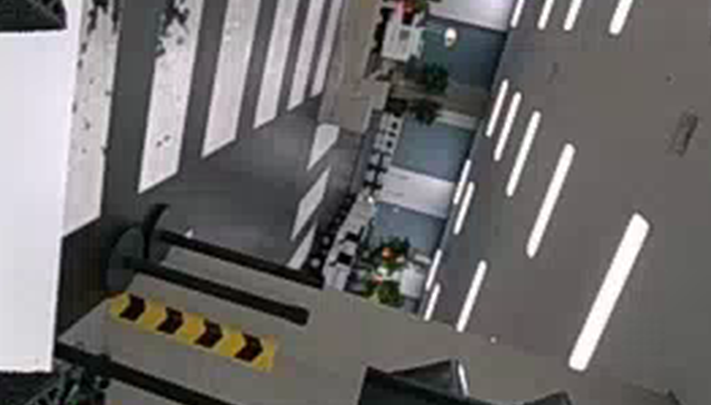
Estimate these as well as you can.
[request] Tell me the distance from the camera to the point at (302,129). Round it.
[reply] 20 ft
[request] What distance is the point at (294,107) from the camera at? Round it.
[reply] 17 ft
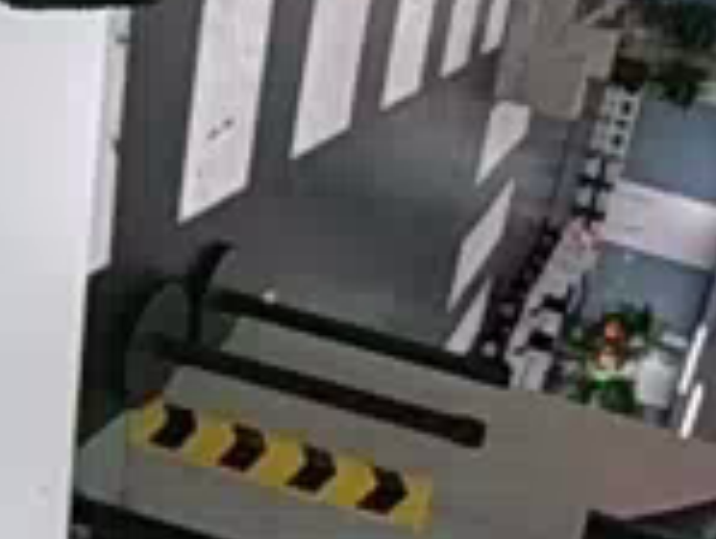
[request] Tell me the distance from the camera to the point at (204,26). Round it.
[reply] 9 ft
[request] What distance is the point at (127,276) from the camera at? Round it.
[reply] 8 ft
